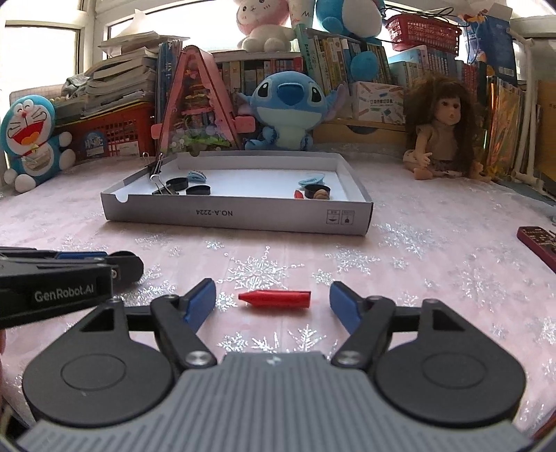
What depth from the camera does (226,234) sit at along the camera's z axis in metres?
0.247

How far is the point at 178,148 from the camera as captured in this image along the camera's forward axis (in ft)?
1.606

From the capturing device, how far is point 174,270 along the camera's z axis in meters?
0.196

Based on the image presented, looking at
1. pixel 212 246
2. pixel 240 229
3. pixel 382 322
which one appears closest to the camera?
pixel 382 322

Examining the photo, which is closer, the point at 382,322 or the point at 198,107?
the point at 382,322

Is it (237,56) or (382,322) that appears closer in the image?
(382,322)

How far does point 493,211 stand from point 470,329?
14.97 inches

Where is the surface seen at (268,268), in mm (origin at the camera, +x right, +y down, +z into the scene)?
(-5, 37, 203)

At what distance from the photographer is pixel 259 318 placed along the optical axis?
15.6 centimetres

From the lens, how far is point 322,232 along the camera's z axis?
0.250 m

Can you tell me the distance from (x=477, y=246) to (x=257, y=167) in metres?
0.369

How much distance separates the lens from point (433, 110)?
1.424ft

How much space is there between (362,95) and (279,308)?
1.797ft

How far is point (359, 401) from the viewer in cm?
4.1

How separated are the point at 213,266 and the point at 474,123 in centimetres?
58.0

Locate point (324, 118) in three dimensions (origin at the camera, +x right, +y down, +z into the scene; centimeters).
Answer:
(9.8, -21.0, 48.9)

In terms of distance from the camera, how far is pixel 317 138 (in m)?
0.566

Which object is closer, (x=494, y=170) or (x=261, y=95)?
(x=261, y=95)

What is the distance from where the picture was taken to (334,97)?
0.508 meters

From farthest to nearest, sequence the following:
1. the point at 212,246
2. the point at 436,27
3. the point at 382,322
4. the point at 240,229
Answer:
the point at 436,27, the point at 240,229, the point at 212,246, the point at 382,322

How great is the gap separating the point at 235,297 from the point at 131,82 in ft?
1.927

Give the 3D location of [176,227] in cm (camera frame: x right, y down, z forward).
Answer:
(-10.4, 0.6, 25.8)

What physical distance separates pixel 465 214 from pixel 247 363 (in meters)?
0.371
